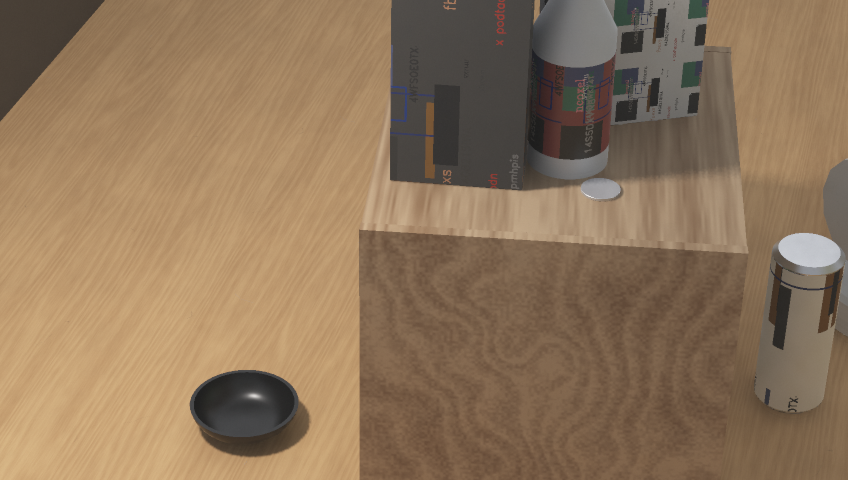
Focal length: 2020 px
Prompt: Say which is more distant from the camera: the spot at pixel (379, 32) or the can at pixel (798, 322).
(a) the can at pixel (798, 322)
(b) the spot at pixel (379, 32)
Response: (b)

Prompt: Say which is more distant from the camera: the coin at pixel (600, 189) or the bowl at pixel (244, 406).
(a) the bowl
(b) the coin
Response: (a)

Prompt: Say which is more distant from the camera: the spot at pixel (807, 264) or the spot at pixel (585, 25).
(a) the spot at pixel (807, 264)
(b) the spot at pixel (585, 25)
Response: (a)

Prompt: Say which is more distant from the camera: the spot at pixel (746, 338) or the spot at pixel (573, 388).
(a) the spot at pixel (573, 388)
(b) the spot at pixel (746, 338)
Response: (b)

